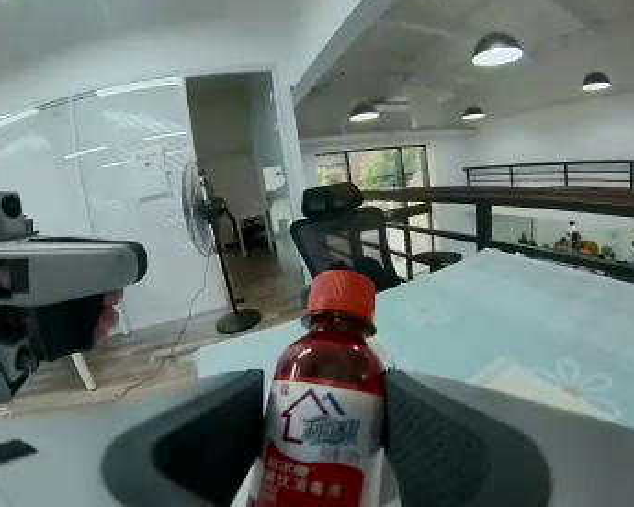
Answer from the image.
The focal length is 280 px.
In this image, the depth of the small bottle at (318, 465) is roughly 8.0 centimeters.
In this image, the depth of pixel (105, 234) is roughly 222.8 centimeters.
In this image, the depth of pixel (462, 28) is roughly 336.7 centimeters.
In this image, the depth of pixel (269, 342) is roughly 63.8 centimeters.
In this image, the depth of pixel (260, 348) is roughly 62.0 centimeters.
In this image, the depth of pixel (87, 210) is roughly 212.7 centimeters.
